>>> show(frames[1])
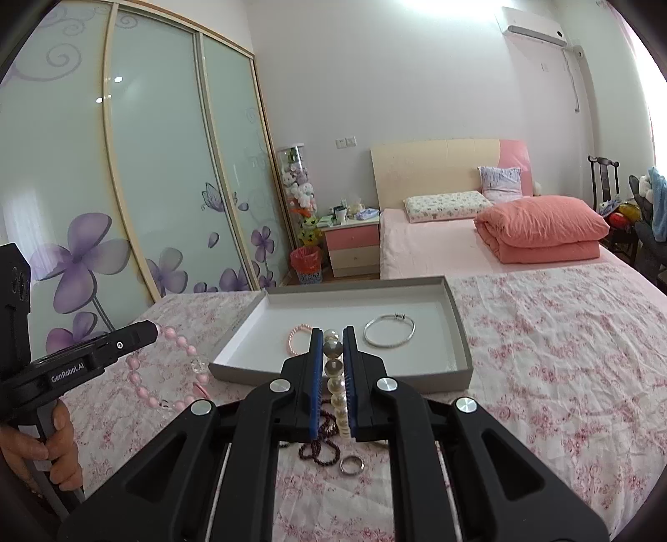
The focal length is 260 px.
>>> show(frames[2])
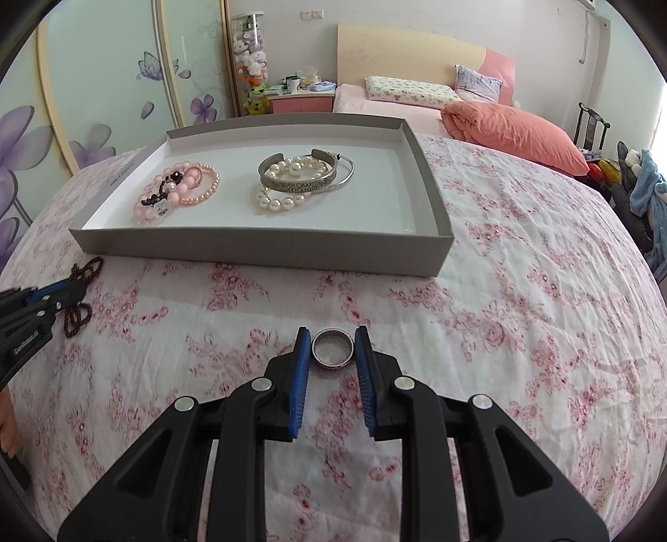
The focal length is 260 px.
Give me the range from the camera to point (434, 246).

Somewhere near 132 millimeters.

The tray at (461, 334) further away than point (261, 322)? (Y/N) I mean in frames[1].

N.

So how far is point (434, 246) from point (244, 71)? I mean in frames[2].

Looks like 2137 millimeters.

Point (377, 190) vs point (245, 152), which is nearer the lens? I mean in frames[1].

Point (245, 152) is nearer.

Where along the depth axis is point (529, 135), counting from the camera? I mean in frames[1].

Roughly 1638 millimeters.

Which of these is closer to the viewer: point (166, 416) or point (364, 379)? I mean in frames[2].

That would be point (166, 416).

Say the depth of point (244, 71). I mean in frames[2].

The depth is 1450 millimeters.

